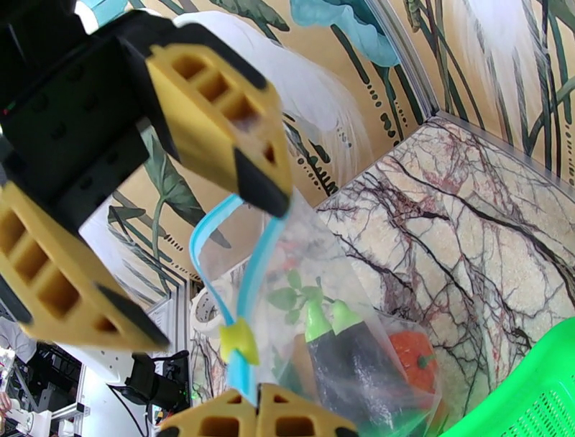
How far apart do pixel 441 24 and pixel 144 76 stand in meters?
0.49

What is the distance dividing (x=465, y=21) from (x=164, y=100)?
0.45 m

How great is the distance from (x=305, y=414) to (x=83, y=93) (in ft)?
0.44

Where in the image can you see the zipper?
(249, 284)

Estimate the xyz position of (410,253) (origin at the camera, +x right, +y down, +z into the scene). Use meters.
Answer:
(0.198, 0.042, 0.387)

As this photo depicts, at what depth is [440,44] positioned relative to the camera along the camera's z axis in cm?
37.8

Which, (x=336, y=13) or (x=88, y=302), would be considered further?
(x=336, y=13)

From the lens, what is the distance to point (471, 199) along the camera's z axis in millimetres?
359

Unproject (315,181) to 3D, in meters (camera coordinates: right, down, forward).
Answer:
(0.096, -0.085, 0.611)

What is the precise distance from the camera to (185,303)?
0.63 m

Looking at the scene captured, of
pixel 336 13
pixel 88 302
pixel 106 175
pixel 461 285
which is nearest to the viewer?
pixel 88 302

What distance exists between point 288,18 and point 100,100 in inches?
17.59

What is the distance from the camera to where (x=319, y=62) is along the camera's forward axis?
1.564 ft

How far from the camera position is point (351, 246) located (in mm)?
462

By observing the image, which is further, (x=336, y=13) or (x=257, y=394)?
(x=336, y=13)

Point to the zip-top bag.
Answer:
[316,237]

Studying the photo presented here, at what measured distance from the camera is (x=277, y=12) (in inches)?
16.22

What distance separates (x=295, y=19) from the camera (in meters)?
0.42

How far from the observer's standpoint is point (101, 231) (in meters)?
0.56
